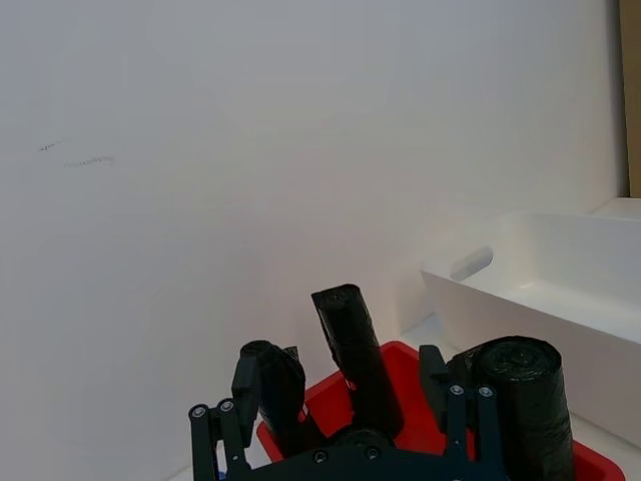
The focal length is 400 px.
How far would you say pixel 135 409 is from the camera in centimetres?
41.5

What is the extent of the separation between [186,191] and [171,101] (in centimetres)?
9.2

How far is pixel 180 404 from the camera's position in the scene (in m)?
0.436

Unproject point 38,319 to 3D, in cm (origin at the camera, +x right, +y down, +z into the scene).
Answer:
(-26.6, 7.9, 36.7)

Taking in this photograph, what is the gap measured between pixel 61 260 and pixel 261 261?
0.198 metres

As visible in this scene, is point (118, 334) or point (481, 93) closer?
point (118, 334)

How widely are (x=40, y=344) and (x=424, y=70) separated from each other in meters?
0.541

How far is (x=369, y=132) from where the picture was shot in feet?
1.651

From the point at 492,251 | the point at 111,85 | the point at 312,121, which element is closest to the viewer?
the point at 111,85

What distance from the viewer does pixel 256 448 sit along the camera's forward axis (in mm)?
446

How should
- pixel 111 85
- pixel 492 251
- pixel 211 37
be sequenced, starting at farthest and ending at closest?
pixel 492 251, pixel 211 37, pixel 111 85

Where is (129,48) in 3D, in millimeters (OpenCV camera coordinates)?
(-184, -179, 375)

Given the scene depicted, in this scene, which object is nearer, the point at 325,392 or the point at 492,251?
the point at 325,392

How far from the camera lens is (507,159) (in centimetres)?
62.2

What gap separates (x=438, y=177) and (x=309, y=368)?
1.037 ft

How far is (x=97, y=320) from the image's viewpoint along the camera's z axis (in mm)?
389

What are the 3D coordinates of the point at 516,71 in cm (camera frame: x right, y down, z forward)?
(30.0, -25.2, 60.4)

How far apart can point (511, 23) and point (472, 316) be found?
0.450 metres

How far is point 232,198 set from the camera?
17.18 inches

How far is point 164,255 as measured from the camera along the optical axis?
41.1 cm

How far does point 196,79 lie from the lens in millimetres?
405

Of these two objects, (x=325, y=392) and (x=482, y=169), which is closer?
(x=325, y=392)

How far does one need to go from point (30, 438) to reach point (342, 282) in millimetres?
360
